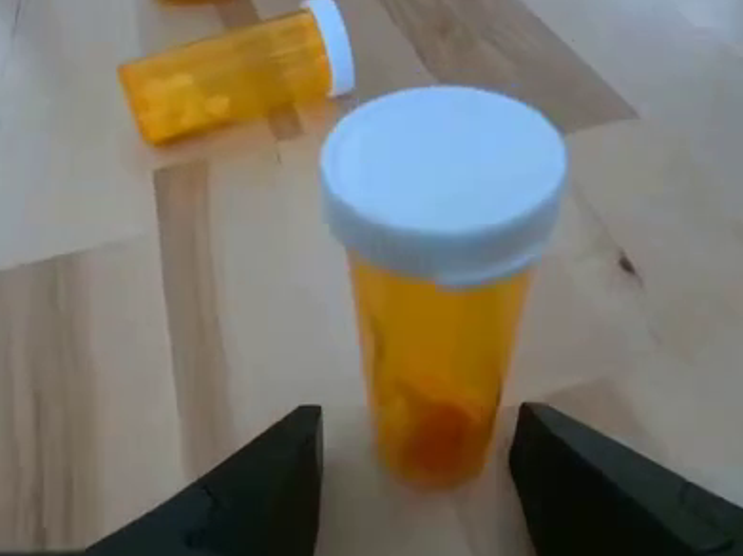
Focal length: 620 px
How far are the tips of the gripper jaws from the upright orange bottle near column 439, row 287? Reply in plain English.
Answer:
Distance from the fingertips to the upright orange bottle near column 439, row 287: 5.3 centimeters.
